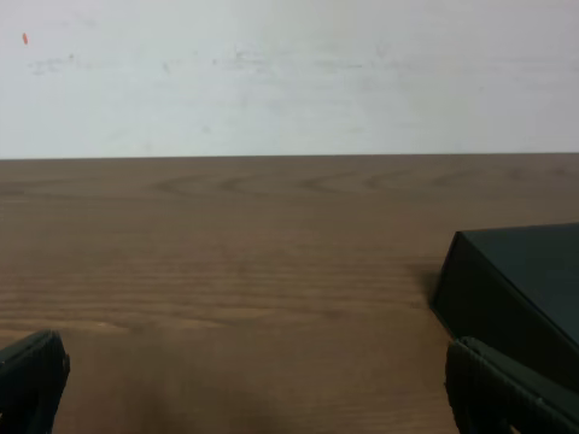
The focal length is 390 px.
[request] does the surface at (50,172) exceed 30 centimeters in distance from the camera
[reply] yep
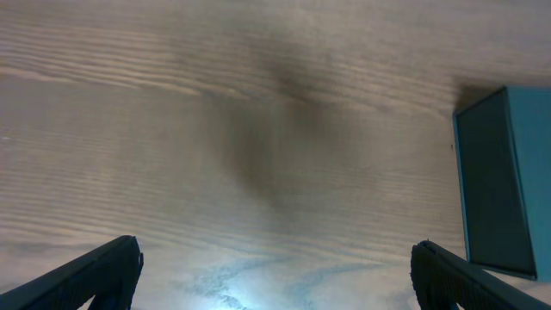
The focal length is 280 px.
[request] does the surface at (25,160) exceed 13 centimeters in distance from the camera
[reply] yep
